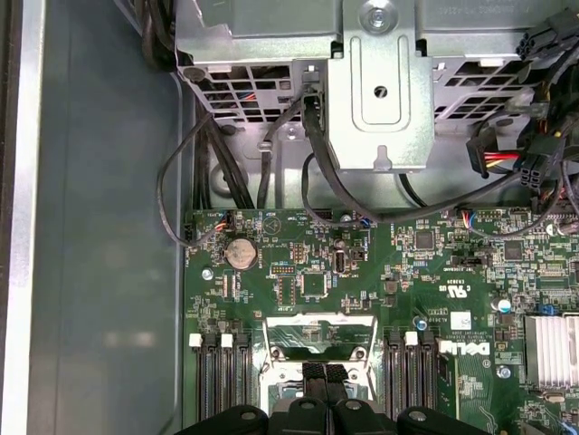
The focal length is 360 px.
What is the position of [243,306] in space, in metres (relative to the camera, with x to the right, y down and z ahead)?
(-0.031, 0.057, 0.242)

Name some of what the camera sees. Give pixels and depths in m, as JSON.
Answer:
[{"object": "green board", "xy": [298, 273], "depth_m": 0.241}]

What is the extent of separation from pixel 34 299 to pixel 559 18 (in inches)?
8.76

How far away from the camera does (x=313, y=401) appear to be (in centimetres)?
10.8

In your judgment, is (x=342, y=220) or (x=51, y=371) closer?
(x=51, y=371)

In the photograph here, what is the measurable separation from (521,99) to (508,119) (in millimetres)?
39

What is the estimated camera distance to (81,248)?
5.36 inches

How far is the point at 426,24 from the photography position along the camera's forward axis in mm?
166

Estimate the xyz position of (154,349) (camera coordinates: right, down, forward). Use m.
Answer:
(-0.077, 0.072, 0.203)

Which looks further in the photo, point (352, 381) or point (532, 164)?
point (352, 381)

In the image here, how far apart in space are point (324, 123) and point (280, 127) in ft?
0.255

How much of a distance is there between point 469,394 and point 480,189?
0.436 feet

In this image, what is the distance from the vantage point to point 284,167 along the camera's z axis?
0.857 ft

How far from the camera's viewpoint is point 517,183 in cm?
25.3

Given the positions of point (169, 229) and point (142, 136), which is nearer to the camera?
point (142, 136)

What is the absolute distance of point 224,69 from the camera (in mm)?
176

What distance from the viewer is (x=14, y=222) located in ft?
0.324

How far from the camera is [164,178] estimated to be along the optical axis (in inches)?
8.53
